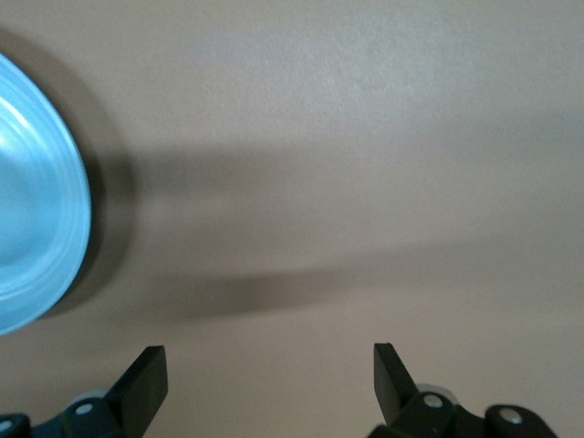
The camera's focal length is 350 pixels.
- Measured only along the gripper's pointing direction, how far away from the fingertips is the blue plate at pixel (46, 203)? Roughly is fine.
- 7 centimetres.
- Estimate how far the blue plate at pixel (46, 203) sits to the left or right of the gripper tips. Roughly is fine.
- 15 centimetres to the left.
